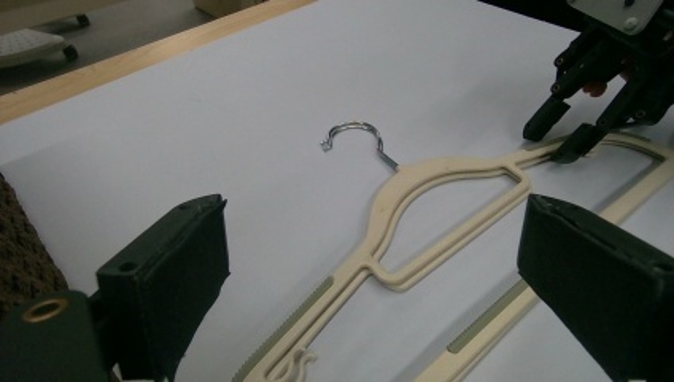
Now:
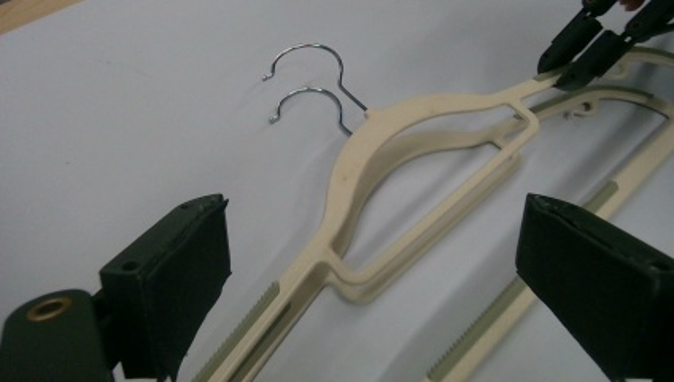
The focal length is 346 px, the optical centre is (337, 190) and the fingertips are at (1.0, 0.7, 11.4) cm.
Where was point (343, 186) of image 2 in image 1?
[381, 215]
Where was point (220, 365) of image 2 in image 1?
[281, 337]
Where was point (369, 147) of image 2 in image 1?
[400, 189]
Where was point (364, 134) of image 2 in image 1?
[396, 182]
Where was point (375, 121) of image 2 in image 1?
[404, 174]
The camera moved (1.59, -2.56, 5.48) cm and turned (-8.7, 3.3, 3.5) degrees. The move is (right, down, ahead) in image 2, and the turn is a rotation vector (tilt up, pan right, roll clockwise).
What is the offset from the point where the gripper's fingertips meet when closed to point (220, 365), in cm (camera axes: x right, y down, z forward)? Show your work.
Same point in image 1: (281, 337)
Lens distortion: small
Corrected for the turn = (281, 337) rotated by (8.7, -3.3, -3.5) degrees = (271, 283)
Disparity in y = 283 − 365 = -82 px
Pixels from centre = 283 − 190 = 93 px
Depth = (focal length × move down − pixels from centre × move ahead) ÷ disparity = (346 × (-2.56) − 93 × 5.48) ÷ (-82) = (-885.76 − 509.64) ÷ (-82) = -1395.4 ÷ (-82) = 17.0 cm
Right of the camera = (x − centre x) × depth ÷ focal length = (220 − 337) × 17.0 ÷ 346 = -5.7 cm
Down from the camera = (y − centre y) × depth ÷ focal length = (365 − 190) × 17.0 ÷ 346 = 8.6 cm
Offset = (right, down, depth) − fingertips = (-5.7, 8.6, 17.0) − (1.0, 0.7, 11.4) = (-6.7, 7.9, 5.6) cm
Between the fingers? no
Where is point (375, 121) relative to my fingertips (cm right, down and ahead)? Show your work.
Same point in image 1: (404, 174)
Lens distortion: small
Corrected for the turn = (404, 174) rotated by (8.7, -3.3, -3.5) degrees = (382, 117)
Disparity in x = 382 − 375 = 7 px, too small to triangulate
Estimated depth ≈ 21.5 cm
Right of the camera = (x − centre x) × depth ÷ focal length = (375 − 337) × 21.5 ÷ 346 = 2.4 cm
Down from the camera = (y − centre y) × depth ÷ focal length = (121 − 190) × 21.5 ÷ 346 = -4.3 cm
Offset = (right, down, depth) − fingertips = (2.4, -4.3, 21.5) − (1.0, 0.7, 11.4) = (1.4, -5.0, 10.1) cm
Between the fingers? no
